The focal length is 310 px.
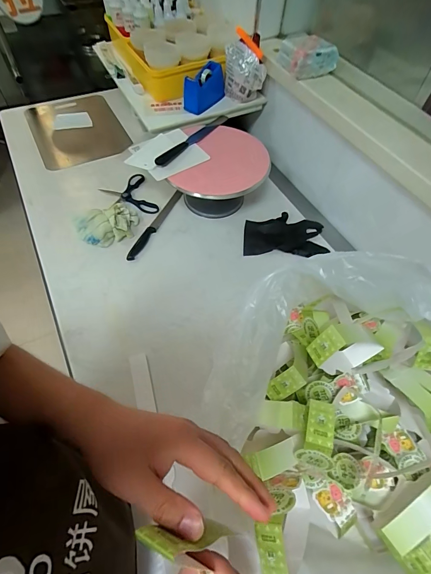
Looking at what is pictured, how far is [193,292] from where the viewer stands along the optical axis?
2.567 feet

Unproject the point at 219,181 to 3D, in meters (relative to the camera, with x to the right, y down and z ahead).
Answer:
(0.009, -0.269, 0.799)

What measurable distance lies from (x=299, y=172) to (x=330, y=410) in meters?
0.81

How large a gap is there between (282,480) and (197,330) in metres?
0.35

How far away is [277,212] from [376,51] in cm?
65.8

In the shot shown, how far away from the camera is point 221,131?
882mm

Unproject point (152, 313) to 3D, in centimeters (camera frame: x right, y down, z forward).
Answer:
(-15.2, 6.4, 75.4)

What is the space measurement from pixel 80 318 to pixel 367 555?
0.69 meters

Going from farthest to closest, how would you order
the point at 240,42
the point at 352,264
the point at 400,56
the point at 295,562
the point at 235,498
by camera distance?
1. the point at 400,56
2. the point at 240,42
3. the point at 352,264
4. the point at 295,562
5. the point at 235,498

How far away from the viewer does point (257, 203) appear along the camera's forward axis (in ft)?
3.02

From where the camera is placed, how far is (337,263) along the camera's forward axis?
1.649 feet

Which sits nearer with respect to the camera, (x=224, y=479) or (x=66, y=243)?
(x=224, y=479)

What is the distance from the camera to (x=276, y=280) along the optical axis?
47.4 centimetres

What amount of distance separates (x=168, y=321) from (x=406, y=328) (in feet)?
1.60

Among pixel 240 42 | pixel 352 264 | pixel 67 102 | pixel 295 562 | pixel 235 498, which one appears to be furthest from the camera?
pixel 67 102

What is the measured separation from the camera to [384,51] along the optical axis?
39.70 inches

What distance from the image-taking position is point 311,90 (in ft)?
2.65

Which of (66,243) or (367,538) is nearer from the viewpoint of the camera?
(367,538)

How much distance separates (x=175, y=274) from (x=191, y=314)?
12.6 cm

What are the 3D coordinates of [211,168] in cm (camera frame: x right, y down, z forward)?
(-1.0, -31.0, 82.1)

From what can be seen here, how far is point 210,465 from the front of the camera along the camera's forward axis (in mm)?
247

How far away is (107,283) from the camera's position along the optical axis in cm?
79.2
